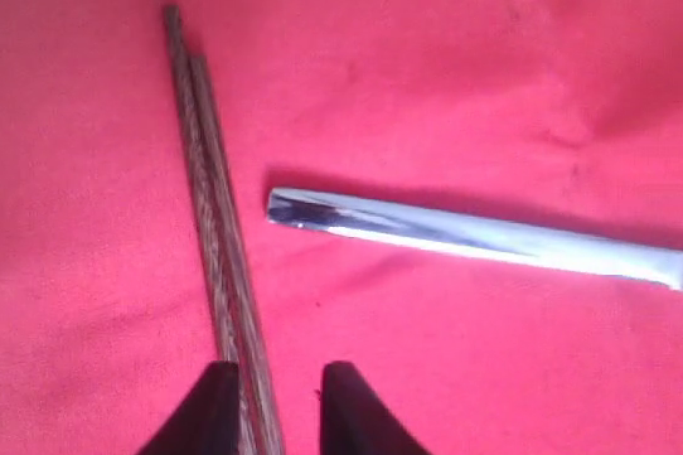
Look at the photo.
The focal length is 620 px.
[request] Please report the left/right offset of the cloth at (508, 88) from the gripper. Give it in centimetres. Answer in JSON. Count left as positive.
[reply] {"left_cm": -5.8}
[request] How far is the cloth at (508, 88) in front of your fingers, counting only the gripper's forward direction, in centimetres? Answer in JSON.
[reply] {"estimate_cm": 6.0}
